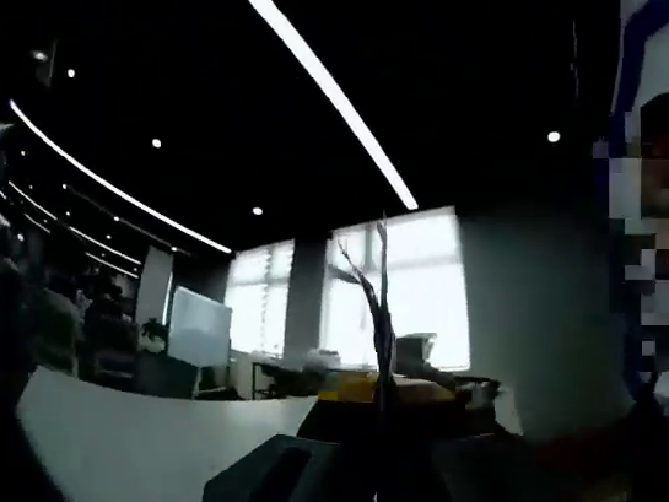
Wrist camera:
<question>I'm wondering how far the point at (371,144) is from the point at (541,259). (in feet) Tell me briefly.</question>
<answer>Around 6.4 ft.</answer>
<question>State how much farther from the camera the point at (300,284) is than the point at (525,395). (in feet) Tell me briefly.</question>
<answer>That's about 6.5 ft.</answer>
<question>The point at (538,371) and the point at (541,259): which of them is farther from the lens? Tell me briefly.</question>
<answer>The point at (541,259).</answer>
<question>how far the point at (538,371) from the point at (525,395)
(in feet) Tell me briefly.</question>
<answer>About 0.8 ft apart.</answer>
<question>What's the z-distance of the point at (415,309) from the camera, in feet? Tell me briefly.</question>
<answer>It's roughly 8.4 ft from the lens.</answer>
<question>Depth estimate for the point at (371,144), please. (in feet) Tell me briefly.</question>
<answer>The point at (371,144) sits about 6.3 ft away.</answer>
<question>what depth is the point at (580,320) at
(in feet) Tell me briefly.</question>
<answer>Its depth is about 4.8 ft.</answer>
